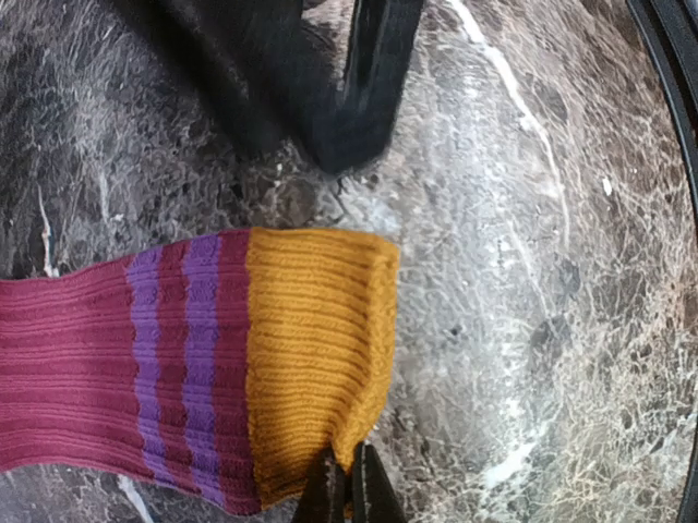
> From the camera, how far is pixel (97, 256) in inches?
Roughly 4.2 inches from the viewpoint.
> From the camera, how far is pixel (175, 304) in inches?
Roughly 3.9 inches from the viewpoint.
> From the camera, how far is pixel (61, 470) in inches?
Roughly 4.1 inches from the viewpoint.
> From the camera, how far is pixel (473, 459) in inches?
Roughly 3.7 inches from the viewpoint.
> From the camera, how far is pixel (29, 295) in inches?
Roughly 4.1 inches from the viewpoint.
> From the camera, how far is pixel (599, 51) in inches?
Roughly 3.8 inches from the viewpoint.
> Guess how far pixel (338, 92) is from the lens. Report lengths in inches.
Around 2.5 inches.
